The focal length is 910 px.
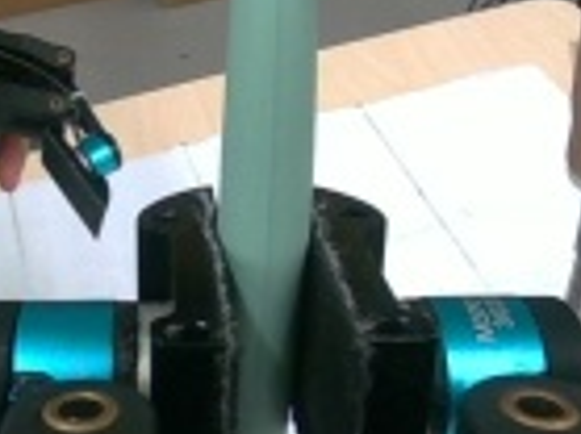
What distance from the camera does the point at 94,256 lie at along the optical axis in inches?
21.77

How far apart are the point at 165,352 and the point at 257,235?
2.2 centimetres

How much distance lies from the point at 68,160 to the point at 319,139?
0.317 m

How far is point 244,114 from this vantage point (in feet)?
0.304

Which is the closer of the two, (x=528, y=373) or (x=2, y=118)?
(x=528, y=373)

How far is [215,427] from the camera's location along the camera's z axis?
0.079 meters

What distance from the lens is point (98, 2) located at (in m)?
2.037

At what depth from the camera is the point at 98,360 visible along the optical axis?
0.273 feet

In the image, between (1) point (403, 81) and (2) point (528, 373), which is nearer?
(2) point (528, 373)

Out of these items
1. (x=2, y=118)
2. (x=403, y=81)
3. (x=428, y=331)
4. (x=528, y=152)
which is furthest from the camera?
(x=403, y=81)

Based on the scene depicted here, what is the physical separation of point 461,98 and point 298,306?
22.57 inches

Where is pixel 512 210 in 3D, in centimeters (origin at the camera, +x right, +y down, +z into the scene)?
(13.0, -0.3, 57.1)

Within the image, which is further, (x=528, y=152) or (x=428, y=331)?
(x=528, y=152)

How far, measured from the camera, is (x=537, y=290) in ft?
1.723

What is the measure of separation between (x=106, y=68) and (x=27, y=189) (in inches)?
50.73

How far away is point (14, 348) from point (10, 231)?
51.3cm

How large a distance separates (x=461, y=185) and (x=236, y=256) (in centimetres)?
50.4

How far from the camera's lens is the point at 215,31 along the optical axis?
192.8 cm

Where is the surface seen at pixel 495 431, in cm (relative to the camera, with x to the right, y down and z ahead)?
(1.5, 1.6, 6.9)

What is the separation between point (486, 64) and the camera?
0.709m

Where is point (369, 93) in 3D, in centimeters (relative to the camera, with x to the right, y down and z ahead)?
(5.6, -9.1, 68.8)

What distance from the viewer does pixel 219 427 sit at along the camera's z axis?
0.080 m

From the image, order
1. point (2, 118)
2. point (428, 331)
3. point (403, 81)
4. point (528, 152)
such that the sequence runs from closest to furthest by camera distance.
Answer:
point (428, 331) → point (2, 118) → point (528, 152) → point (403, 81)
